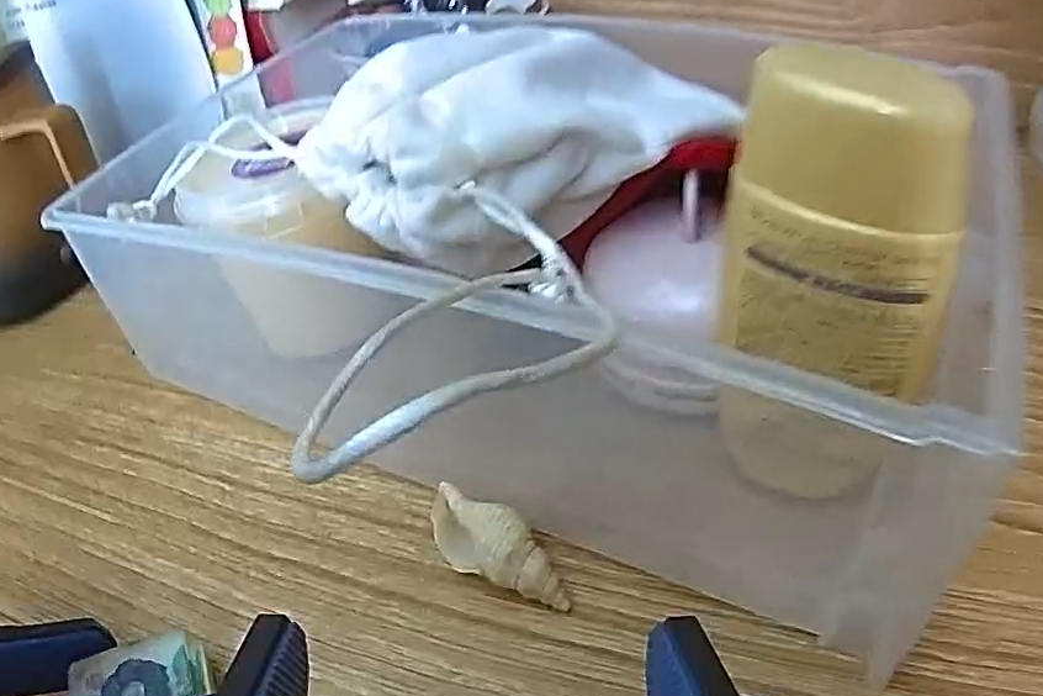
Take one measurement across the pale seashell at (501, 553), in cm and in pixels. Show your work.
True size ≈ 1.8 cm
Endpoints: (489, 584), (517, 513)
Size in the image = √((517 − 489)² + (584 − 513)²) = 76 px
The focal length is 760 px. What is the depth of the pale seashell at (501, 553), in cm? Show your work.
Distance = focal length × true size / size in the image = 760 × 1.8 / 76 = 18.0 cm
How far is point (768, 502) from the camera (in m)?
0.127
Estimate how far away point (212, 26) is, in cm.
30.2
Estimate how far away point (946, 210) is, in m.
0.109
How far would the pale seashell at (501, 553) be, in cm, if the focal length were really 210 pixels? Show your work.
Distance = focal length × true size / size in the image = 210 × 1.8 / 76 = 5.0 cm
